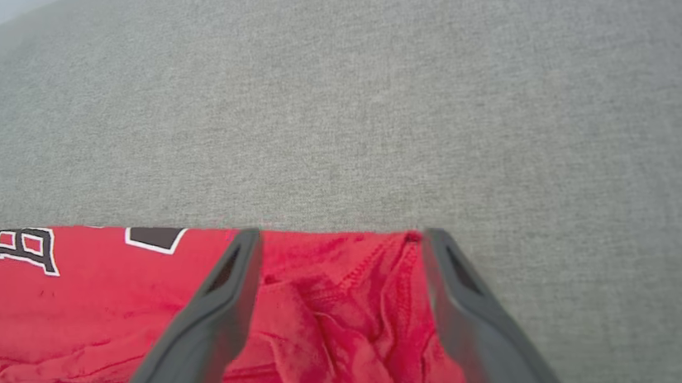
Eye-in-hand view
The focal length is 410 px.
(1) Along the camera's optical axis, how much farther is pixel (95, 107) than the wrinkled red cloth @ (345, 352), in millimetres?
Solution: approx. 142mm
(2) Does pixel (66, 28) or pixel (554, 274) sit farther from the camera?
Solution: pixel (66, 28)
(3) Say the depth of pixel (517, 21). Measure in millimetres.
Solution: approx. 225mm
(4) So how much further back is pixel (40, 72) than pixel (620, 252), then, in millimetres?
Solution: approx. 204mm
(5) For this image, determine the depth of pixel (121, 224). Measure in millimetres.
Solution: approx. 240mm
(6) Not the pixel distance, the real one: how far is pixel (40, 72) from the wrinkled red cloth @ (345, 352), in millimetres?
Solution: approx. 383mm
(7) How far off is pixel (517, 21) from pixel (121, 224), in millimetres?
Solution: approx. 255mm
